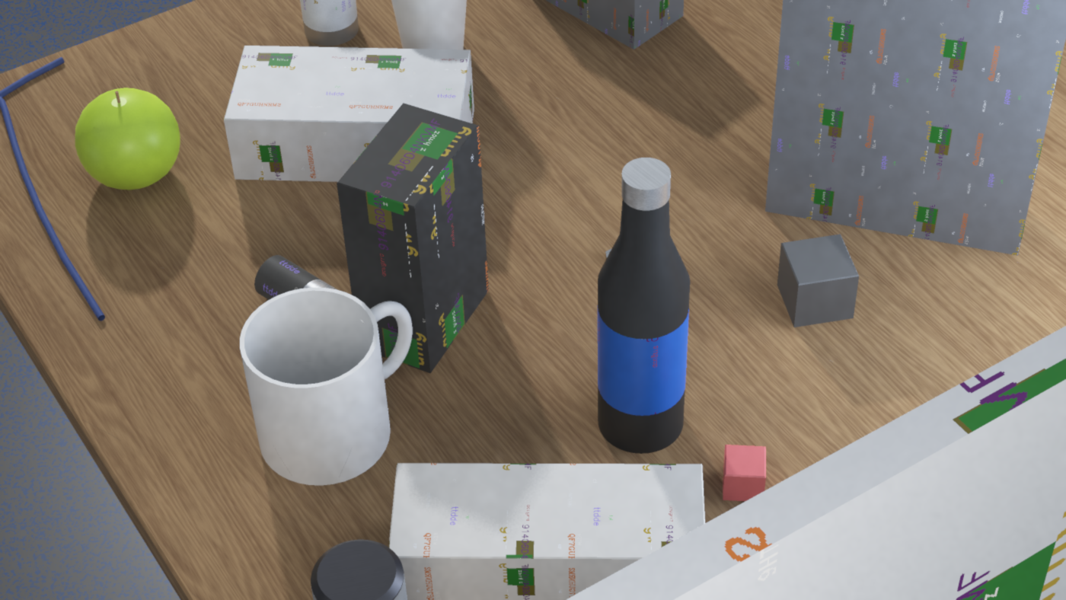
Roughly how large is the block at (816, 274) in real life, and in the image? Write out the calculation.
Actual span ~ 6.2 cm
Opposite edges: (811, 238), (824, 322)
Span in pixels = sqrt((824 - 811)**2 + (322 - 238)**2) = 85 px
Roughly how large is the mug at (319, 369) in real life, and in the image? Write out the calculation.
Actual span ~ 13.4 cm
Opposite edges: (296, 481), (336, 289)
Span in pixels = sqrt((336 - 296)**2 + (481 - 289)**2) = 196 px
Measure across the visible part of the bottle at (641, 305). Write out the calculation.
Actual span ~ 5.8 cm
Opposite edges: (598, 305), (688, 305)
Span in pixels = 688 - 598 = 90 px
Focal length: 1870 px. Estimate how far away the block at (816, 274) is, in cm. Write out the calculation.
Depth = focal length * actual span / span in pixels = 1870 * 6.2 / 85 = 136.4 cm
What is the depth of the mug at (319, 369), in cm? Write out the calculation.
Depth = focal length * actual span / span in pixels = 1870 * 13.4 / 196 = 127.8 cm
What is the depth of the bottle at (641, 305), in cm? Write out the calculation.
Depth = focal length * actual span / span in pixels = 1870 * 5.8 / 90 = 120.5 cm
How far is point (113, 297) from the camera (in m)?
1.413
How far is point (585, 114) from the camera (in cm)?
154.9
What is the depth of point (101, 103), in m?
1.460
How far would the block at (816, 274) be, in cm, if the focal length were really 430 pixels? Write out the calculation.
Depth = focal length * actual span / span in pixels = 430 * 6.2 / 85 = 31.4 cm
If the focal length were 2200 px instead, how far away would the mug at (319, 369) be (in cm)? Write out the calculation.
Depth = focal length * actual span / span in pixels = 2200 * 13.4 / 196 = 150.4 cm
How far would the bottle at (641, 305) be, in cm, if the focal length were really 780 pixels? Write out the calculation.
Depth = focal length * actual span / span in pixels = 780 * 5.8 / 90 = 50.3 cm
